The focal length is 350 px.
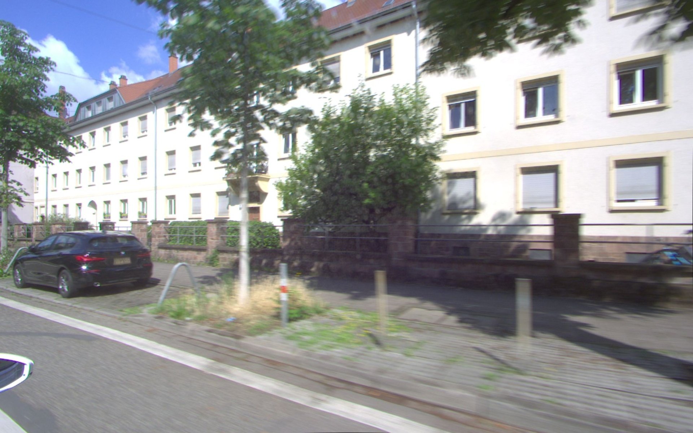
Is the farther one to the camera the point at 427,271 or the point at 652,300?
the point at 427,271

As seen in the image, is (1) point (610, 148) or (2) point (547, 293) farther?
(1) point (610, 148)

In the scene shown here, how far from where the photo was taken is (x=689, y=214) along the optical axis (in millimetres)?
10448

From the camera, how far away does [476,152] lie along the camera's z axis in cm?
1366

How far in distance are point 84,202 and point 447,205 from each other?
3278 centimetres

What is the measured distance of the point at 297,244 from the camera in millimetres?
10842

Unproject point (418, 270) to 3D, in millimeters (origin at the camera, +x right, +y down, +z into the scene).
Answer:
(1728, 1105, 8519)

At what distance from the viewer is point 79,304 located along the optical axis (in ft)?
23.7

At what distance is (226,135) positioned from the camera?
20.8ft

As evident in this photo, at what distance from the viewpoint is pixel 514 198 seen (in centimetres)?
1296

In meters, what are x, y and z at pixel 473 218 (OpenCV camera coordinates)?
(4.91, -0.15, 13.71)

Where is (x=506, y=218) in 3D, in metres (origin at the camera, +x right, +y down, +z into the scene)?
(5.89, -0.15, 13.08)

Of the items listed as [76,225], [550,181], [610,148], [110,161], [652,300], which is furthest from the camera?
[110,161]

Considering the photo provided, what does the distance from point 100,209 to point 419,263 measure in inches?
1236

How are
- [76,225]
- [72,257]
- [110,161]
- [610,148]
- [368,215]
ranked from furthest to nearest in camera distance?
[110,161] > [76,225] > [368,215] > [610,148] > [72,257]

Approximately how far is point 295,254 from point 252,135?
203 inches

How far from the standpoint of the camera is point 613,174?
1138 cm

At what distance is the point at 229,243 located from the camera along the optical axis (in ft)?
48.0

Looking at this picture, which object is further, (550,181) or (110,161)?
(110,161)

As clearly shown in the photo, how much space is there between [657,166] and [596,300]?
724 centimetres

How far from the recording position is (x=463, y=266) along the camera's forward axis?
801 cm

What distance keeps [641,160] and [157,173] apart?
27.0 meters

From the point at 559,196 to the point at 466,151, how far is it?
3613 mm
